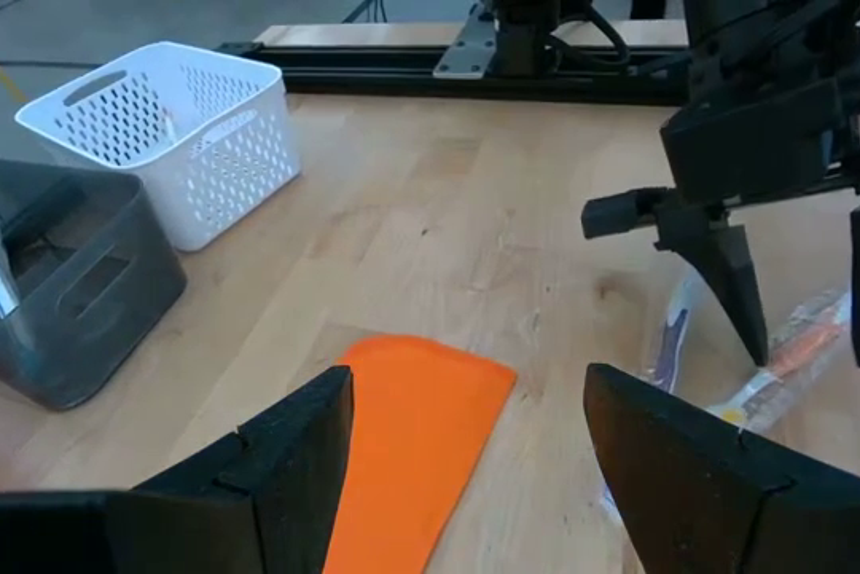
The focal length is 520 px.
**Question:** What's the approach distance from the fingertips to the dark grey bin at (93, 260), in mm? Answer in JSON.
**Answer:** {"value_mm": 181}

**Question:** Left/right offset of the dark grey bin at (93, 260) with respect to the end effector, in mm? Answer in JSON. Positive means right.
**Answer:** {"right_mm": -194}

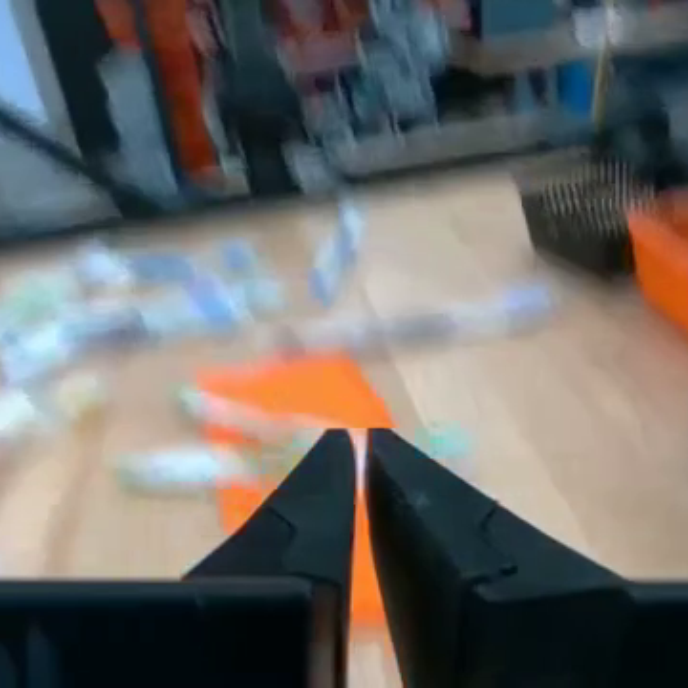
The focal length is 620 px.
**Question:** What's the approach distance from the fingertips to the orange sheet at (316, 385), in mm? Answer in JSON.
**Answer:** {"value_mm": 244}

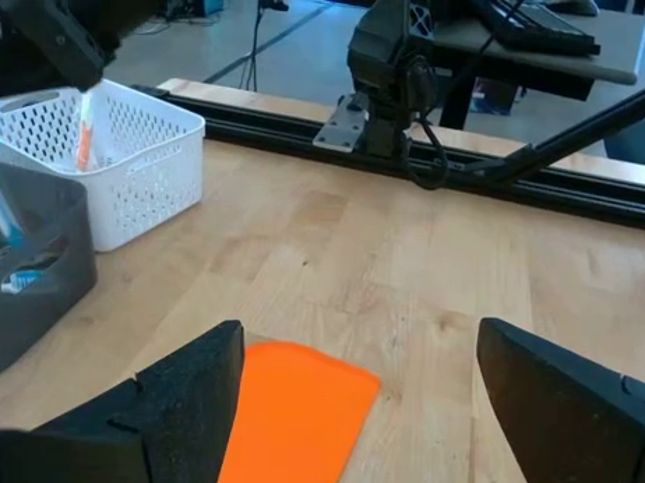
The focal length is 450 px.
**Question:** What's the approach distance from the fingertips to the orange sheet at (307, 392), in mm? Answer in JSON.
**Answer:** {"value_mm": 157}

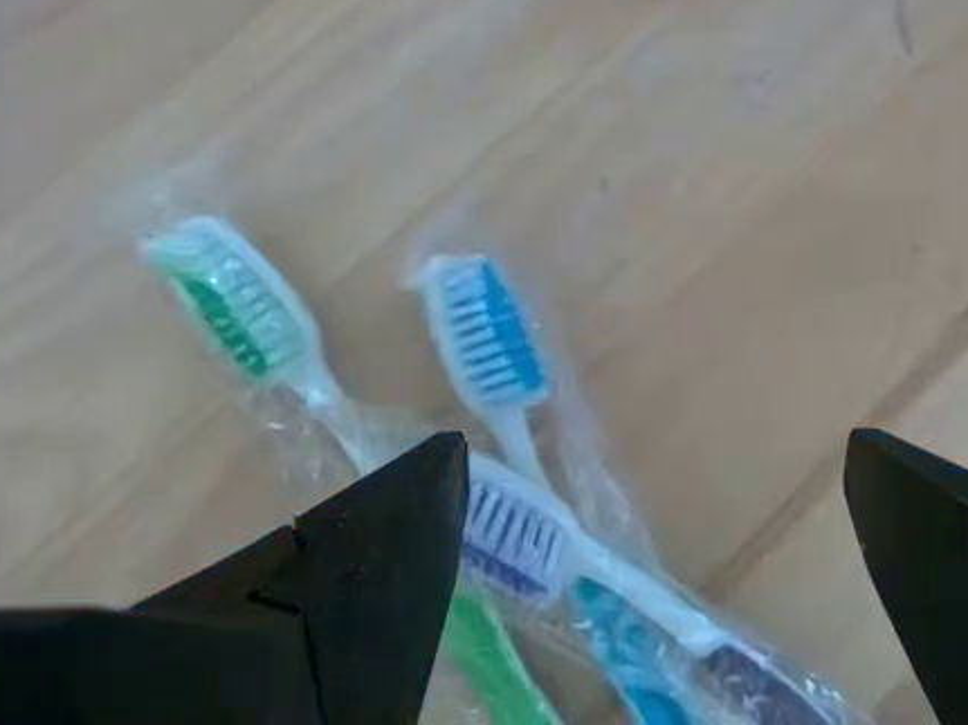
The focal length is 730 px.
**Question:** What's the approach distance from the fingertips to the toothbrush at (477, 319), in mm? Answer in JSON.
**Answer:** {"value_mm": 24}

